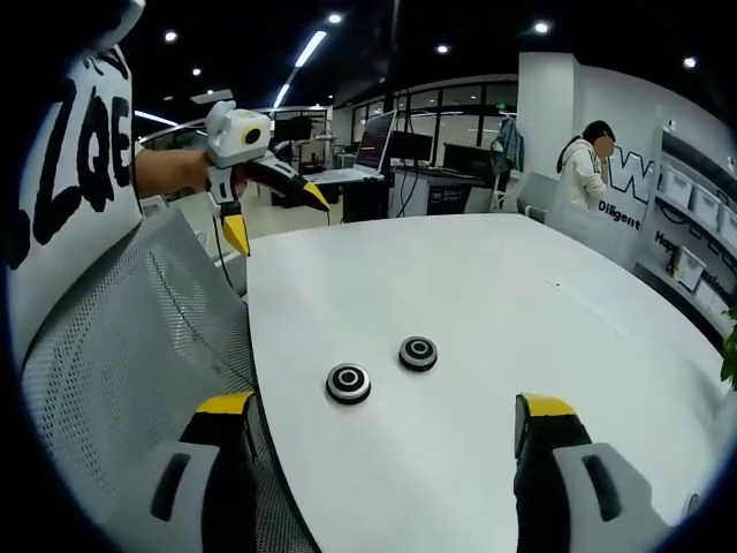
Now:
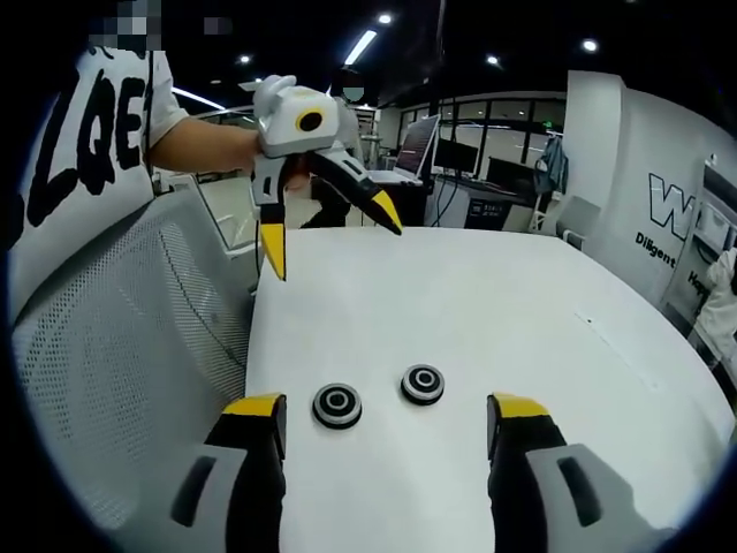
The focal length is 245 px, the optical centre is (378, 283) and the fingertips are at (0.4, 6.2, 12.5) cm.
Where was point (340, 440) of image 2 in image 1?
[355, 414]
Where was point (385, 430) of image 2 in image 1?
[391, 398]
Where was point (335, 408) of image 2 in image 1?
[348, 384]
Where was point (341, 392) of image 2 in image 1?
[350, 370]
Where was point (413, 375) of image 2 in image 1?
[409, 345]
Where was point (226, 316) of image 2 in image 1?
[223, 324]
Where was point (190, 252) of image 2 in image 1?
[181, 268]
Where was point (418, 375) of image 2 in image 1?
[413, 345]
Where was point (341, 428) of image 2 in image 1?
[354, 403]
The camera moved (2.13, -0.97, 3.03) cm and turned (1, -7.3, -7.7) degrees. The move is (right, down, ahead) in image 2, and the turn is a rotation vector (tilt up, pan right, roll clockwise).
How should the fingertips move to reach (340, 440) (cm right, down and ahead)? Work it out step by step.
Same point in image 1: (355, 414)
Lens distortion: too large to triangulate
Depth by eye ≈ 17.7 cm
Right of the camera ≈ -3.3 cm
Down from the camera ≈ 13.4 cm
Offset = (right, down, depth) - fingertips = (-3.3, 13.4, 17.7) - (0.4, 6.2, 12.5) = (-3.7, 7.2, 5.2) cm
If I closed now, would that point be between the fingertips? no
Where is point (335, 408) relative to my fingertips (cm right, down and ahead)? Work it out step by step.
Same point in image 1: (348, 384)
Lens distortion: small
Without the rotation = (348, 384) rotated by (-1, 7.3, 7.7) degrees = (366, 385)
Disparity in x = 366 - 335 = 31 px
Pixels from centre = 366 - 378 = -12 px
Depth = (focal length × move right - pixels from centre × move ahead) / disparity = (245 × 2.13 - (-12) × 3.03) / 31 = (521.85 - (-36.36)) / 31 = 558.21 / 31 = 18.0 cm
Right of the camera ≈ -3.5 cm
Down from the camera ≈ 10.2 cm
Offset = (right, down, depth) - fingertips = (-3.5, 10.2, 18.0) - (0.4, 6.2, 12.5) = (-3.9, 4.0, 5.5) cm
If I closed now, would that point be between the fingertips? no
